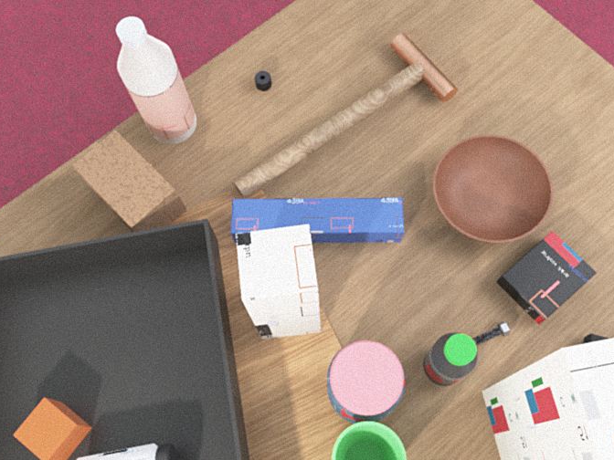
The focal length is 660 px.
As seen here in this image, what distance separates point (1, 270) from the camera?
78.2 cm

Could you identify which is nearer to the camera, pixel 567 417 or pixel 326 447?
pixel 567 417

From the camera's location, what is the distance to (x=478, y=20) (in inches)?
36.85

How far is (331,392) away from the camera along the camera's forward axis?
678 mm

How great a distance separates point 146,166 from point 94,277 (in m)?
0.155

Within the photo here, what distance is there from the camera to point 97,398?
766mm

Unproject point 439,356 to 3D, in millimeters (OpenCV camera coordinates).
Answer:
(138, 132, 689)

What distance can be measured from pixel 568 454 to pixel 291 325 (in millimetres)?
314

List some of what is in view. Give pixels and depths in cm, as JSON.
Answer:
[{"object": "bowl", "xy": [492, 189], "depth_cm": 84.2}, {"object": "gear", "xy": [263, 80], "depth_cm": 89.2}, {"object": "box", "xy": [323, 218], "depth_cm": 79.8}]

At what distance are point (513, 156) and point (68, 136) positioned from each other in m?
1.139

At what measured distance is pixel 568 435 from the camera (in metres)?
0.518

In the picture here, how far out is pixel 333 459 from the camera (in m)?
0.639

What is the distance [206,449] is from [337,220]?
306mm

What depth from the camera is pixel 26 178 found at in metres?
1.556

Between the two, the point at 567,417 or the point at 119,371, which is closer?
the point at 567,417

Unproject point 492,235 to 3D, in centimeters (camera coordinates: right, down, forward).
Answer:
(22.7, 0.7, 80.9)

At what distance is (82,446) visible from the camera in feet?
2.454
